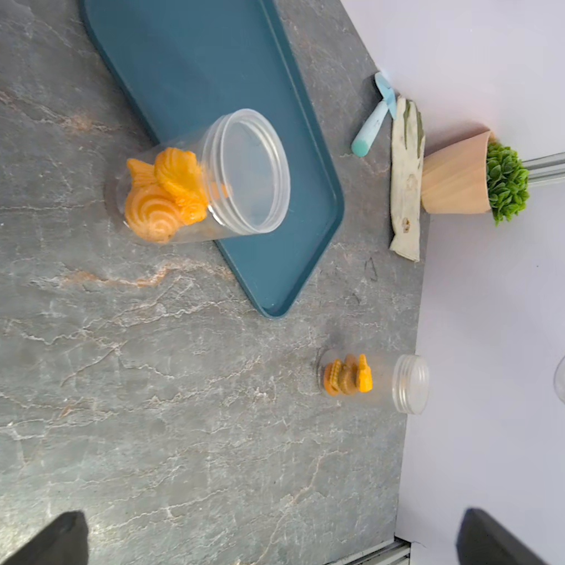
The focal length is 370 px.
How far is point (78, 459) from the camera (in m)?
0.262
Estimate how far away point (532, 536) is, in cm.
62.6
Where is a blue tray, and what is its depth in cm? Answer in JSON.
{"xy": [197, 51], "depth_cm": 32.7}
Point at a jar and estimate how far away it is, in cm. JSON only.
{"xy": [208, 185], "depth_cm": 20.1}
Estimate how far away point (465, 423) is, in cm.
72.1
